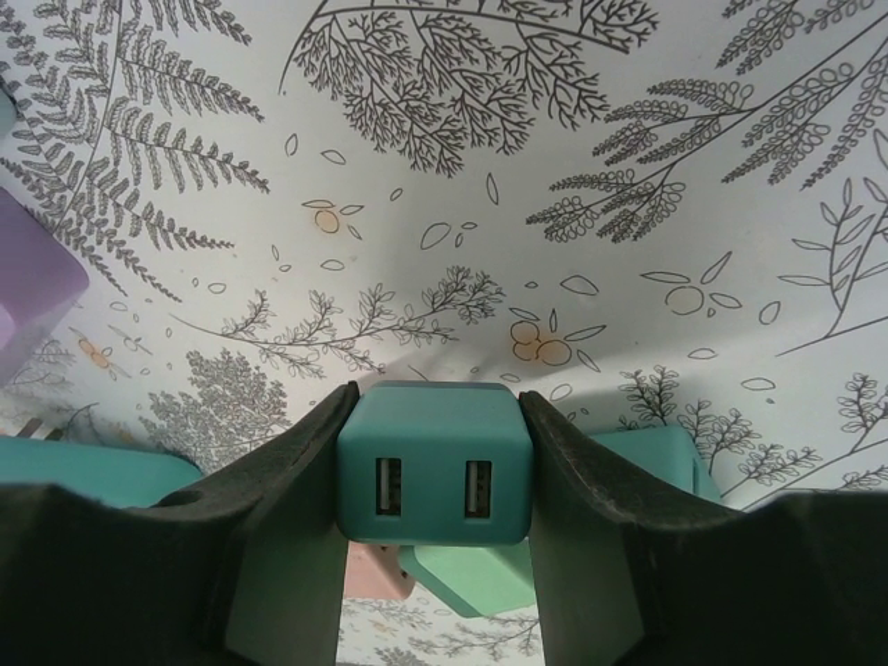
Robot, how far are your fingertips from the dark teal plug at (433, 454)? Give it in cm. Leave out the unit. 4.1
